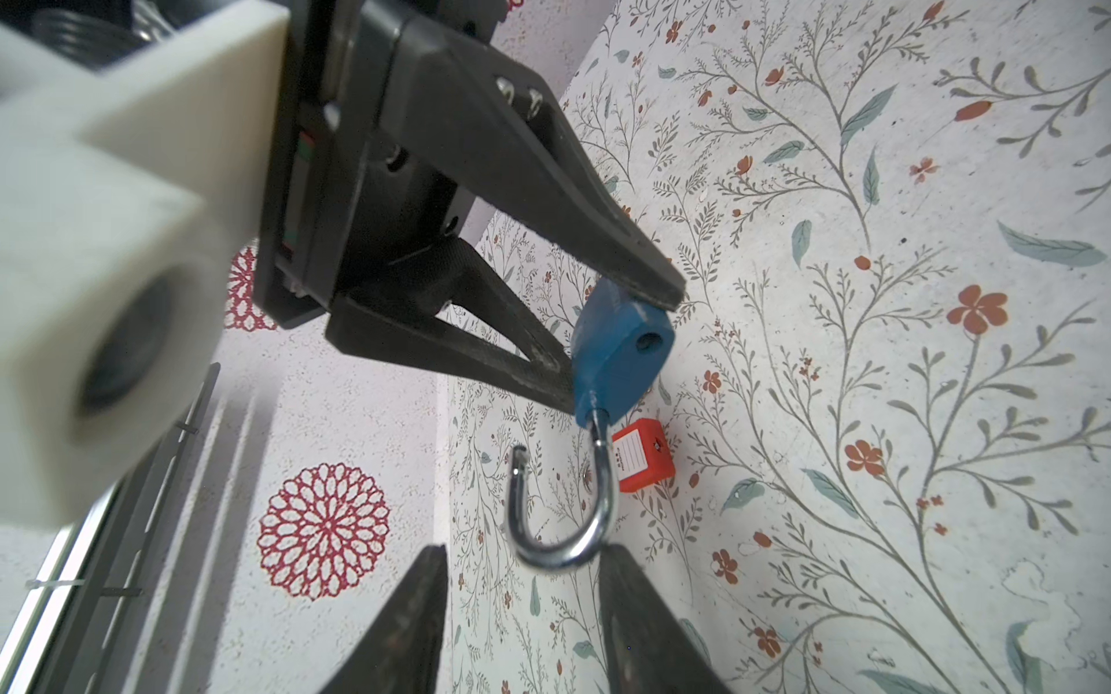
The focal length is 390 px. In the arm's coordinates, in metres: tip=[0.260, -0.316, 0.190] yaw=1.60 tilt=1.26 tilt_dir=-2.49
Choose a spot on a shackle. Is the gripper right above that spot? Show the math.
Shackle: pixel (559, 550)
Spot straight below the gripper: (865, 547)
Error right in the picture ~ 0.015 m, after correcting for the viewing angle (in raw pixels, the point is left of the landing spot)
Error up in the picture ~ 0.005 m
Picture right, in the arm's axes = (cos(yaw), sin(yaw)) = (cos(1.60), sin(1.60)) = (-0.029, 1.000)
Picture up, in the arm's axes = (-sin(yaw), cos(yaw)) = (-1.000, -0.029)
Move = error right * picture right + error up * picture up = 0.015 * (-0.029, 1.000) + 0.005 * (-1.000, -0.029) = (-0.005, 0.015) m
New position = tip + move = (0.260, -0.316) + (-0.005, 0.015) = (0.255, -0.301) m
Distance to move = sqrt((-0.005)**2 + 0.015**2) = 0.016 m
Lined up (within 0.02 m)? 0.016 < 0.02, so yes
